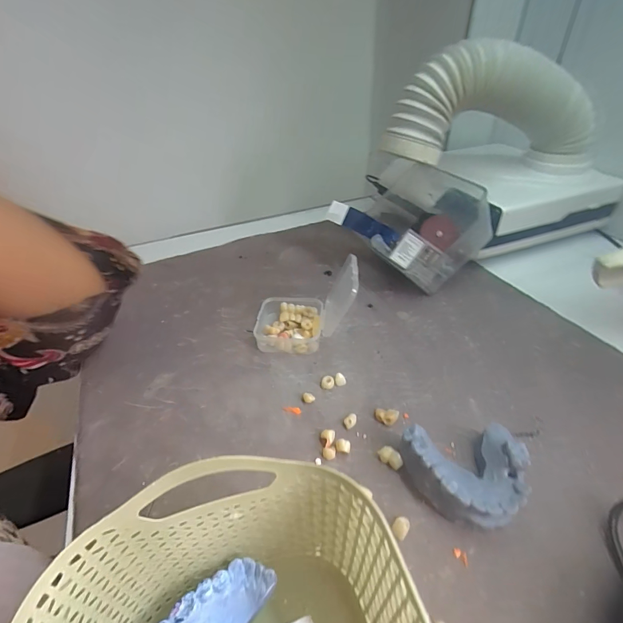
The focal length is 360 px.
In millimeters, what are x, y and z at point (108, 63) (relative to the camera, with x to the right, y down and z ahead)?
(-215, -262, 376)

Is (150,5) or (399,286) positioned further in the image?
(399,286)

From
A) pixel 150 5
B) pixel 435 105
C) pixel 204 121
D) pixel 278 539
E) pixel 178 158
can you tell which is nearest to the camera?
pixel 278 539

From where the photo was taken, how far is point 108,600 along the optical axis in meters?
0.136

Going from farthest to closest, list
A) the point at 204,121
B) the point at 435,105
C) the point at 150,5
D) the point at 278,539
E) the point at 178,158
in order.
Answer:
1. the point at 178,158
2. the point at 204,121
3. the point at 435,105
4. the point at 150,5
5. the point at 278,539

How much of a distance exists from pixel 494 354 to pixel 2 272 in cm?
32.0

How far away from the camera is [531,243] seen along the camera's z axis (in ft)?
1.286

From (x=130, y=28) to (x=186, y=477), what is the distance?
37.7 centimetres

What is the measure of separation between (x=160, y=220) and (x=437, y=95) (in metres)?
0.462

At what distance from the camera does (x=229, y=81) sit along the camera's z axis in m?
0.304

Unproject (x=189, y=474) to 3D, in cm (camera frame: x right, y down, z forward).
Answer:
(-4.4, 5.9, 12.8)

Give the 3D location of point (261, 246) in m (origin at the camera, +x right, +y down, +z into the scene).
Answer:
(-0.061, -0.080, 0.436)

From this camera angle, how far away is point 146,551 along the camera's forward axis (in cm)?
14.2

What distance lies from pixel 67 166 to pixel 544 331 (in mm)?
655

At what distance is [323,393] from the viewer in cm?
26.2

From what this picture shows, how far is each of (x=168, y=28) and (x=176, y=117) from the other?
132mm

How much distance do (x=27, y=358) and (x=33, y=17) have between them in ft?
1.268

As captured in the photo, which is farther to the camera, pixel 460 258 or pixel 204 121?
pixel 204 121

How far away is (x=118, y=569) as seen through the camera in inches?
5.36

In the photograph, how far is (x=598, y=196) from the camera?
0.385 metres

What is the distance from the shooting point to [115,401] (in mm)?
264

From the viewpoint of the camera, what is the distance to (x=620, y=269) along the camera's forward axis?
269 mm

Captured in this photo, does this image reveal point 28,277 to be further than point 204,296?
No
